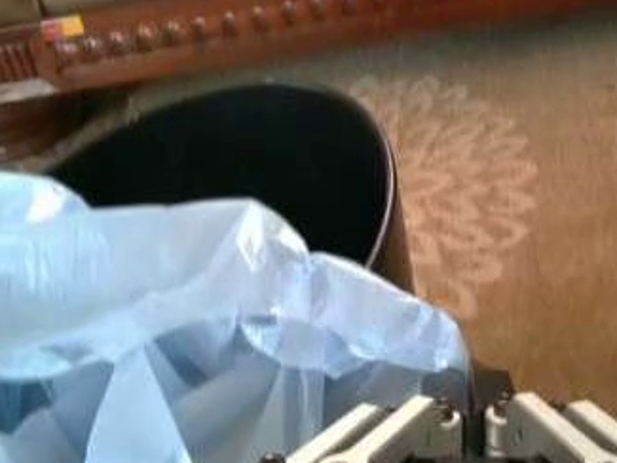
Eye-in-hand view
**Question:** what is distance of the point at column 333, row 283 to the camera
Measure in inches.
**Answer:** 8.3

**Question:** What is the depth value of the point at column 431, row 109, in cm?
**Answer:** 82.3

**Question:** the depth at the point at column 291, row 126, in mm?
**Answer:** 375

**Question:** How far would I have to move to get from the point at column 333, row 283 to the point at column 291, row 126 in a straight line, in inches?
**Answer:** 7.0

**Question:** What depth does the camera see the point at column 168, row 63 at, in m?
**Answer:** 0.884

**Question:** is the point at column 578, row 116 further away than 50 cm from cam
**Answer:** Yes.

